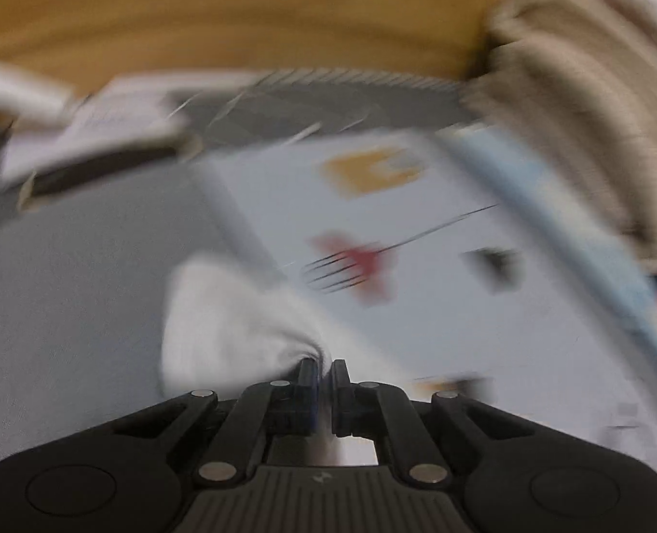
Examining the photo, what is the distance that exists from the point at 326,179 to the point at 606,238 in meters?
0.490

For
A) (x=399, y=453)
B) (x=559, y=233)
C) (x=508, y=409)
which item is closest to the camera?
(x=399, y=453)

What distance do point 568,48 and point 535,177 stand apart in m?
0.302

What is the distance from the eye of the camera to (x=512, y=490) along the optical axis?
4.9cm

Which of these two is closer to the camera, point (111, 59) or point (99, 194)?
point (99, 194)

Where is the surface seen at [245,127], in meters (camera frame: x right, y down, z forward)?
(-0.097, -0.164, 0.395)

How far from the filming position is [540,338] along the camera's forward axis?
318 millimetres

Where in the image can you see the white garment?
(233, 325)

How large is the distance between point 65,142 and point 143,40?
0.547 ft

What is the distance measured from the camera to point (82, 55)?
0.310 metres

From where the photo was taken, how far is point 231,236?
0.951ft

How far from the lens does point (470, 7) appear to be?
1.765 feet

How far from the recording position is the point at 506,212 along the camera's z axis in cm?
45.0

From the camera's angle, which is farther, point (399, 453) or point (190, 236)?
point (190, 236)

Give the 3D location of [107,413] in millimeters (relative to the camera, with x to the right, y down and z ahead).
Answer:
(-134, 87, 174)

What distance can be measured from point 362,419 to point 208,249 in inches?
8.38

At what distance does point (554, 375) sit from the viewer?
29.3cm

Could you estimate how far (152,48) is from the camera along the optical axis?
36.5cm
